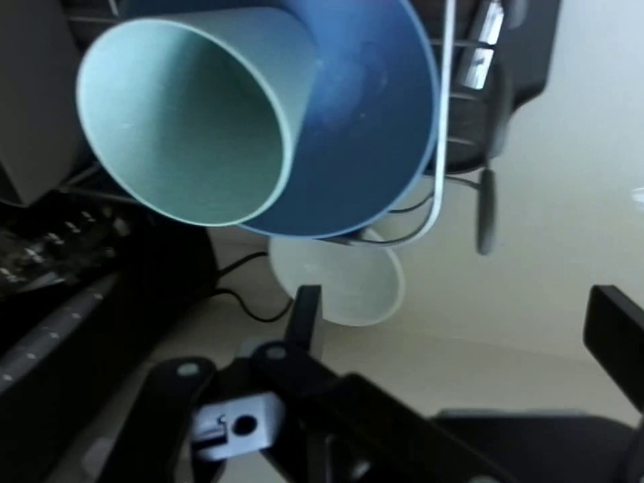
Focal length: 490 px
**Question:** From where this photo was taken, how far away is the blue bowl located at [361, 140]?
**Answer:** 31.3 cm

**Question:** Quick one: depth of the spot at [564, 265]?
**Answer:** 40.2 cm

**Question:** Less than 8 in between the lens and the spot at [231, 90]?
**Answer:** no

